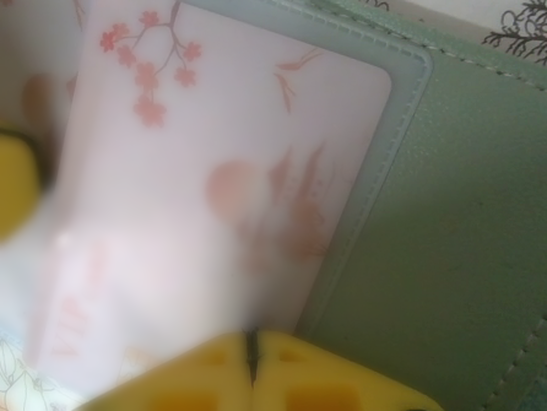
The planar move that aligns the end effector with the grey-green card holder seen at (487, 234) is 0.04 meters right and 0.03 meters up.
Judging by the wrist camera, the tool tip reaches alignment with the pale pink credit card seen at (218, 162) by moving up.
